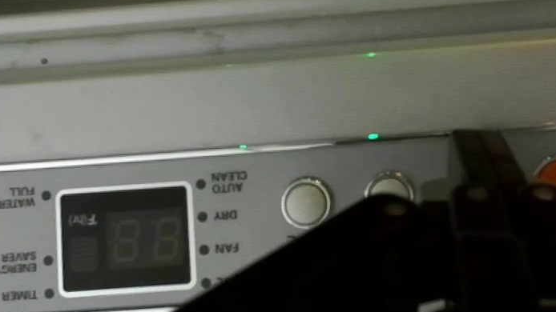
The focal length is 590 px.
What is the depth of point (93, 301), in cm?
18.1
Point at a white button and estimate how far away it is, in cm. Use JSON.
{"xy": [308, 195], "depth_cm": 18.1}
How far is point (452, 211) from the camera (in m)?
0.121
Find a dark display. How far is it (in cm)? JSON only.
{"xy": [122, 225], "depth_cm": 18.3}
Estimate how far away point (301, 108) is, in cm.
18.4
